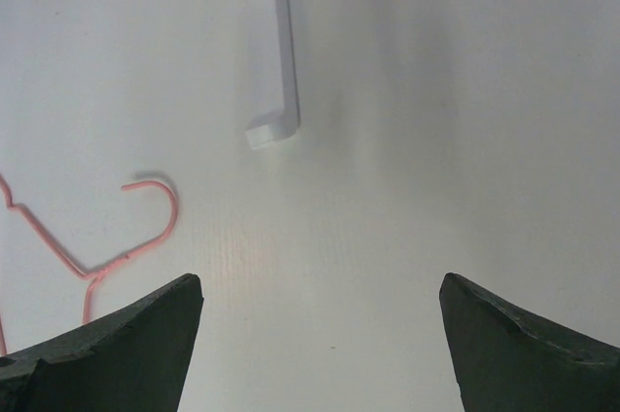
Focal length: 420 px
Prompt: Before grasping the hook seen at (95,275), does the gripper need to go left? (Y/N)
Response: Y

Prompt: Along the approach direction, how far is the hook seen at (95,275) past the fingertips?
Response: around 10.9 centimeters

